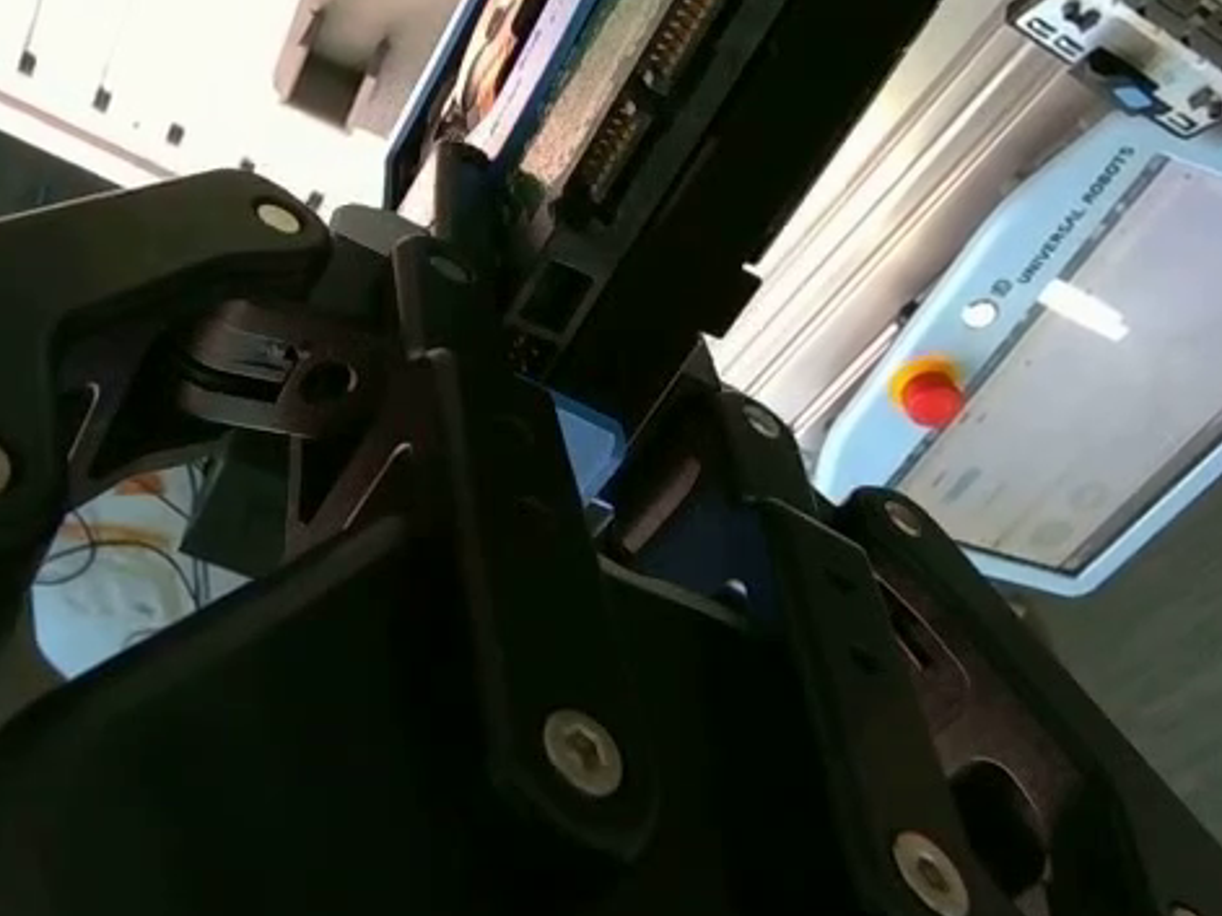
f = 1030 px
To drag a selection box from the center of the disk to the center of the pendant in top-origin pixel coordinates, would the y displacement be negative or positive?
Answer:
positive
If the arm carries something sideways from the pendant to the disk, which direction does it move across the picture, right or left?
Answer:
left
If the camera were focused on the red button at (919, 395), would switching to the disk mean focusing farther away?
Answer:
no
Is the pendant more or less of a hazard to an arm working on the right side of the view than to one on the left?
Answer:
more
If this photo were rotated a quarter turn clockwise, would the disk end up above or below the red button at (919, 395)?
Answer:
above
